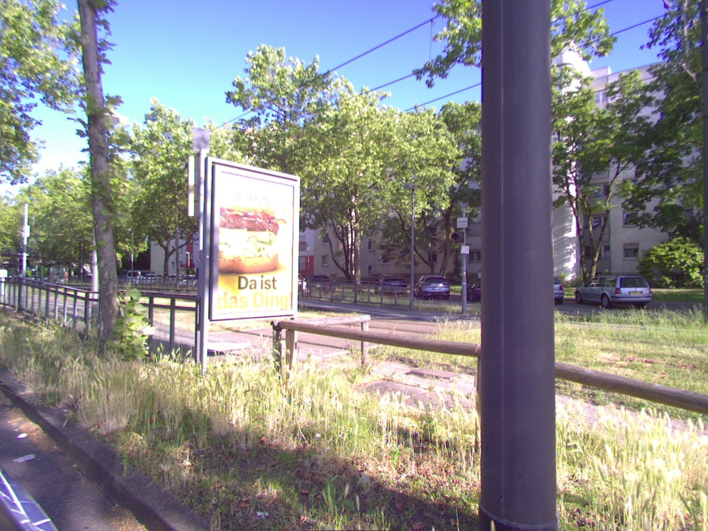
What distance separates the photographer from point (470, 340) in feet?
29.0

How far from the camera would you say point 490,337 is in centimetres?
892

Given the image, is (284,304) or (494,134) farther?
(284,304)

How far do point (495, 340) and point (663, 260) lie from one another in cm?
3091

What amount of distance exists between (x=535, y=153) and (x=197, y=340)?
829cm

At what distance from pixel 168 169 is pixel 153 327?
28.1 m

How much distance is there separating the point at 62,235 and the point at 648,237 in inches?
2526

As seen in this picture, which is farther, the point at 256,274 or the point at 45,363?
the point at 45,363

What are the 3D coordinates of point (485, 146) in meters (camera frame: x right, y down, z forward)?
(0.62, -0.55, 2.09)

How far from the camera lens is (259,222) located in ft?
19.2

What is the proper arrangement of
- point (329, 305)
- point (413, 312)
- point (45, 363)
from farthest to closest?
point (329, 305) → point (413, 312) → point (45, 363)

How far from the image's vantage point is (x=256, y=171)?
593 cm

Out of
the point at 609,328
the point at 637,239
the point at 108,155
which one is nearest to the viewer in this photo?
the point at 108,155

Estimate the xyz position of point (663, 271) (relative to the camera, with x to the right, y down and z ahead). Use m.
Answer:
(22.95, 0.48, 32.63)

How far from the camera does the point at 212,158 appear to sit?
534 cm

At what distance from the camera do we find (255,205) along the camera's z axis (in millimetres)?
5770

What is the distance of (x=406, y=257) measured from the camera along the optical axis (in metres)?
45.6

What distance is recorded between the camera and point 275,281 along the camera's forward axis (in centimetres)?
596

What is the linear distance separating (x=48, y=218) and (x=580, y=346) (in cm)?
5444

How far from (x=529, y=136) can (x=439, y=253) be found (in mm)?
42554

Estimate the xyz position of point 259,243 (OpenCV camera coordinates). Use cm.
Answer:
(-125, -28, 581)

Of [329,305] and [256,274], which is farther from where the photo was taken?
[329,305]

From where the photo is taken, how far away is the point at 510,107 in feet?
6.41
